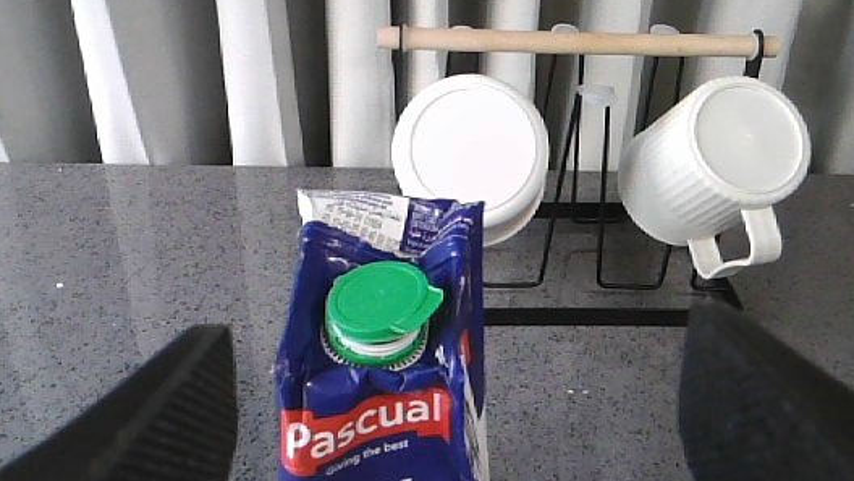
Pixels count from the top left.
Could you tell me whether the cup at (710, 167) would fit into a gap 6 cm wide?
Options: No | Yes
No
